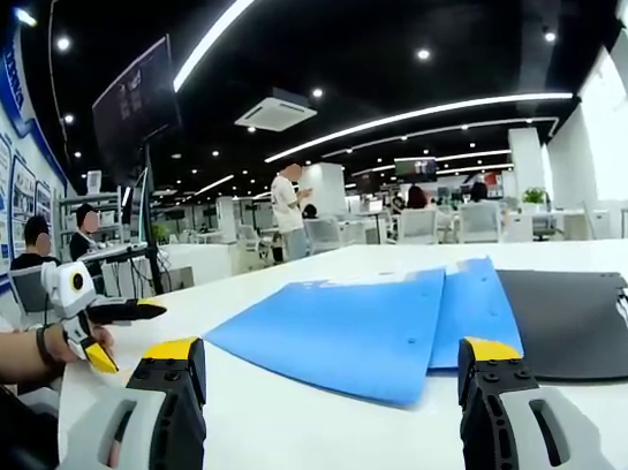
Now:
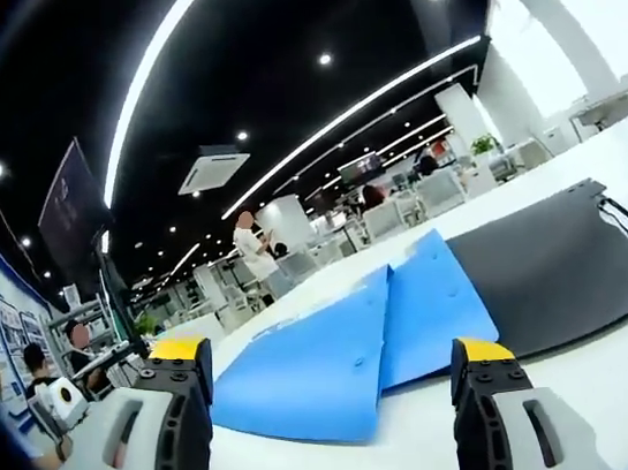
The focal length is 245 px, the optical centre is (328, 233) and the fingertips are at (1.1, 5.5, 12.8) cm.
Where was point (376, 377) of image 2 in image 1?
[427, 358]
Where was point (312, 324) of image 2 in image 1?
[361, 293]
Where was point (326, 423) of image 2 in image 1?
[369, 382]
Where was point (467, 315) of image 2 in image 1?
[502, 334]
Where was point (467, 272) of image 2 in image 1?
[510, 302]
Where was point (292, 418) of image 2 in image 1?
[331, 370]
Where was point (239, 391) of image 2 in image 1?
[265, 330]
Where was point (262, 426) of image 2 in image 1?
[291, 370]
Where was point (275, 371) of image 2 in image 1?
[315, 324]
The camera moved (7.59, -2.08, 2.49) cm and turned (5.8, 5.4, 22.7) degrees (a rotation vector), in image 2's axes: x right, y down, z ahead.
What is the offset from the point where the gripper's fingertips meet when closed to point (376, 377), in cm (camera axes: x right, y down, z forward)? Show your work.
In image 1: (427, 358)
Lens distortion: too large to triangulate
Estimated depth ~ 16.7 cm
Right of the camera ~ 3.8 cm
Down from the camera ~ 11.5 cm
From the fingertips = (right, down, depth) - fingertips = (3.8, 11.5, 16.7) - (1.1, 5.5, 12.8) = (2.7, 6.0, 3.9) cm
Between the fingers? no
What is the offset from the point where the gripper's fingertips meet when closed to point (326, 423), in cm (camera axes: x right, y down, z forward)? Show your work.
In image 1: (369, 382)
Lens distortion: too large to triangulate
Estimated depth ~ 15.1 cm
Right of the camera ~ -0.2 cm
Down from the camera ~ 15.1 cm
From the fingertips = (right, down, depth) - fingertips = (-0.2, 15.1, 15.1) - (1.1, 5.5, 12.8) = (-1.3, 9.6, 2.3) cm
Between the fingers? no
